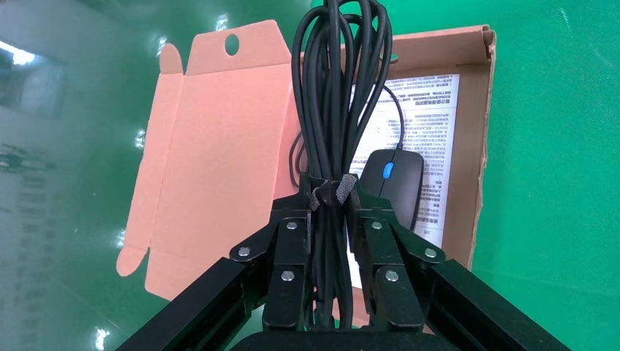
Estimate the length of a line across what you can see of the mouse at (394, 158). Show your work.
Physical span ≈ 4.9 cm
Opposite edges: (371, 154), (423, 164)
Apparent span = √((423 - 371)² + (164 - 154)²) = 53 px
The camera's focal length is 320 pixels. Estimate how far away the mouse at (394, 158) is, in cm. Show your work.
Depth = focal length · physical span / apparent span = 320 · 4.9 / 53 = 29.6 cm
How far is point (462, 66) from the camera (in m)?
0.276
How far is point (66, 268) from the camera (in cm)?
62.1
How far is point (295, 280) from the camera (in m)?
0.093
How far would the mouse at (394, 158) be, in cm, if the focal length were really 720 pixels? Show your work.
Depth = focal length · physical span / apparent span = 720 · 4.9 / 53 = 66.6 cm
